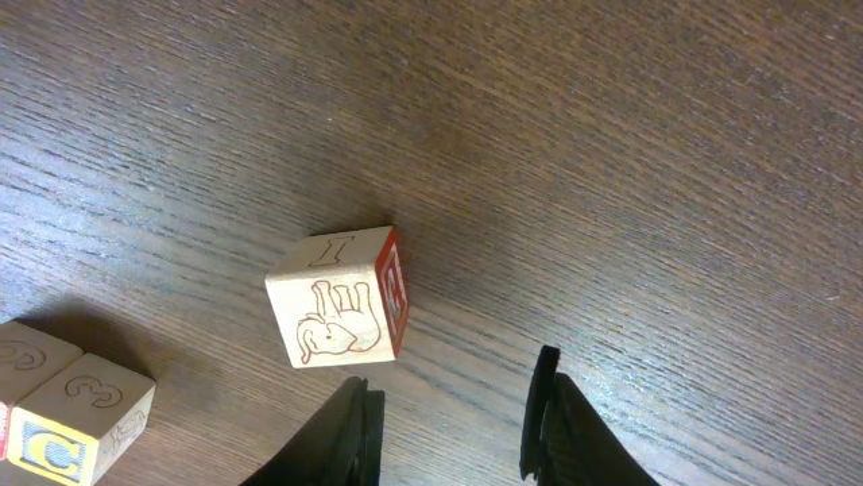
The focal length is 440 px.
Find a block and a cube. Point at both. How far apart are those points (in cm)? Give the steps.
Block: at (337, 290), depth ≈ 11.3 cm
Cube: at (37, 355), depth ≈ 15.9 cm
Difference in the image plane ≈ 12.4 cm
Depth difference = 15.9 - 11.3 = 4.6 cm
Straight-line distance = √(difference in the image plane² + depth difference²) = √(12.4² + 4.6²) = 13.2 cm
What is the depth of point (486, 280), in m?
0.142
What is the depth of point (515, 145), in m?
0.125
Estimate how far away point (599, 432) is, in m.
0.068
